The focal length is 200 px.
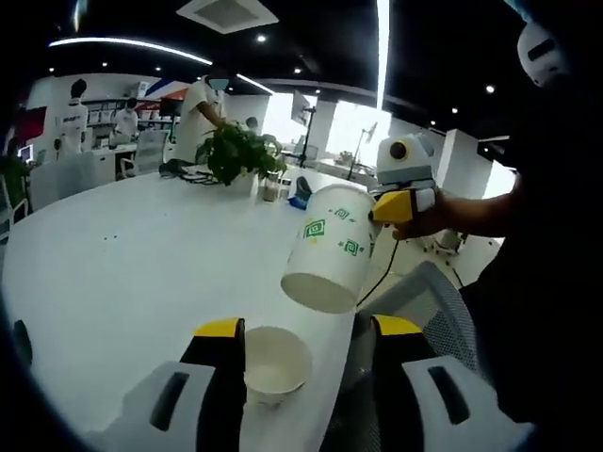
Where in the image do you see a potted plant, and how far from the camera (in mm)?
[237, 155], 694 mm

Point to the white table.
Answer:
(122, 265)

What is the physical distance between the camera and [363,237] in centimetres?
13.4

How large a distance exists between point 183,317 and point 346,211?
0.974 ft

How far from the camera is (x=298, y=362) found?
15.2 cm

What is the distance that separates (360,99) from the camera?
4719mm

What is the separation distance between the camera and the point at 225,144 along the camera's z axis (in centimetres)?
67.3

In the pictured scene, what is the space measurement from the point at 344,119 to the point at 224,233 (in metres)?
5.689

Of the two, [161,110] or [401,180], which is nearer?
[401,180]

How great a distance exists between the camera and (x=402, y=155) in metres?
0.221

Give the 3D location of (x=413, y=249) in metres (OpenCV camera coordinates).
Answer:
(1.667, 0.373, 2.763)

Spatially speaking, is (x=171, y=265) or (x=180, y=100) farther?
(x=180, y=100)

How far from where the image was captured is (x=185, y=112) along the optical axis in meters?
1.109

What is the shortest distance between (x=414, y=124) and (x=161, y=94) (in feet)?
23.907

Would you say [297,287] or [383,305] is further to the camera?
[383,305]

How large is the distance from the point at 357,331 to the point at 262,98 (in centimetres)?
671.8

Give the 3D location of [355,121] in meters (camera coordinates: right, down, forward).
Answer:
(1.426, -2.950, 5.036)

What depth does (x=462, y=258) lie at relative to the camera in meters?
2.271

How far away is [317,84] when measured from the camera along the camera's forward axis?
435.1cm
